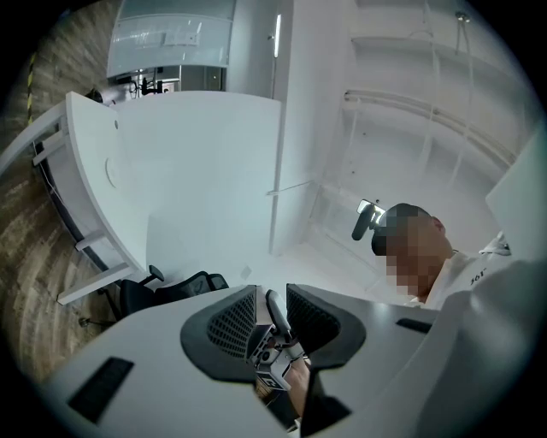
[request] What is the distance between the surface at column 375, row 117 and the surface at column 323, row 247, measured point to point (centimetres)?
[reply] 261.5 cm
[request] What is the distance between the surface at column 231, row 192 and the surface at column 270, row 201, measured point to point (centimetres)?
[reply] 60.5 cm
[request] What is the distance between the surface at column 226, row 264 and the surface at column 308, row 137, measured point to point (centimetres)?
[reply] 215.7 cm
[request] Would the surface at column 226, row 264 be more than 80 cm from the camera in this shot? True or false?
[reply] True
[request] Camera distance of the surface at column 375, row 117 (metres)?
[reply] 1.352 m
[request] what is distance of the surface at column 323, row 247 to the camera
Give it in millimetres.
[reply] 2715 mm
